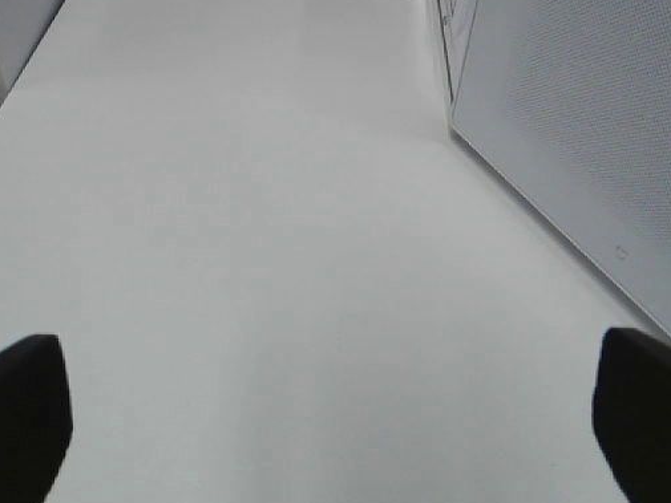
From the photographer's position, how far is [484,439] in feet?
1.231

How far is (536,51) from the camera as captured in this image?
1.374 ft

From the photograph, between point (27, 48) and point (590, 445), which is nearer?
point (590, 445)

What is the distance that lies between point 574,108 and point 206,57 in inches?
13.73

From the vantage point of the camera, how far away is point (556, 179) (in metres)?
0.448

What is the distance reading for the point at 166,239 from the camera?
464 millimetres

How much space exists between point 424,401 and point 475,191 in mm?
180

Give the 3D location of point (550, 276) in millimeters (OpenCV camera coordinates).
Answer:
(146, 17, 449)

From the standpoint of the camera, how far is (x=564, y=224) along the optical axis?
460 mm

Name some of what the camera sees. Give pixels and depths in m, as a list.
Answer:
- microwave (617, 92): 0.374 m

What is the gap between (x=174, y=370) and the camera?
0.398 m

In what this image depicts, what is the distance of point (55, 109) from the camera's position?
557 mm

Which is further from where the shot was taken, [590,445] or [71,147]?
[71,147]

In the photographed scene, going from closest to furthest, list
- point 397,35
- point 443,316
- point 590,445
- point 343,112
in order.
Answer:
point 590,445 → point 443,316 → point 343,112 → point 397,35

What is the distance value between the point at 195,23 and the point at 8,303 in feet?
1.140

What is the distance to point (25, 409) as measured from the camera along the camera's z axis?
106mm

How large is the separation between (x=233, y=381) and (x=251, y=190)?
0.161 metres

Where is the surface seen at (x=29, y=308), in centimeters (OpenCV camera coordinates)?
(-19.5, 3.6, 42.5)
